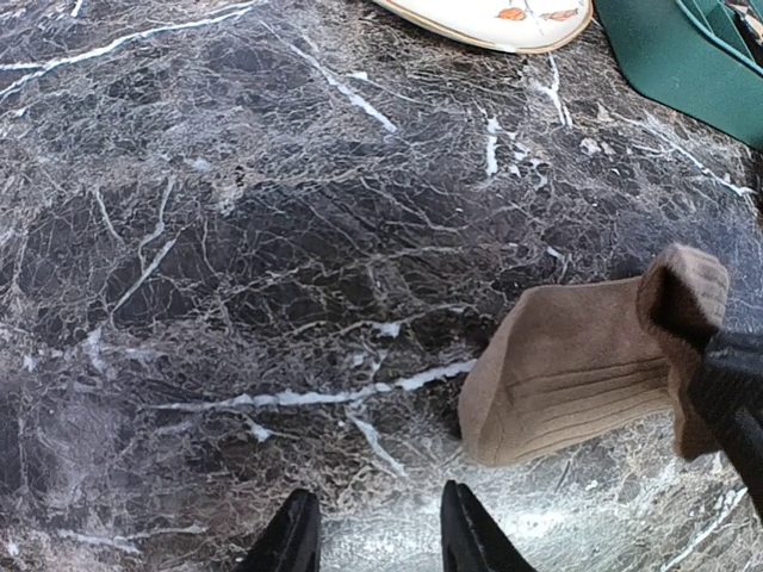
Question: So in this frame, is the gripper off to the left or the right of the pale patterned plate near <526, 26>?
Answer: left

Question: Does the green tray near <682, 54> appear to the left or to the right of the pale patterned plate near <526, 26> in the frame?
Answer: right

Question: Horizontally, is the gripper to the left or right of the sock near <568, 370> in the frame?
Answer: left

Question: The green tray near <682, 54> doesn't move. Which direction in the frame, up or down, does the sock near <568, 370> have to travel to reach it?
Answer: up

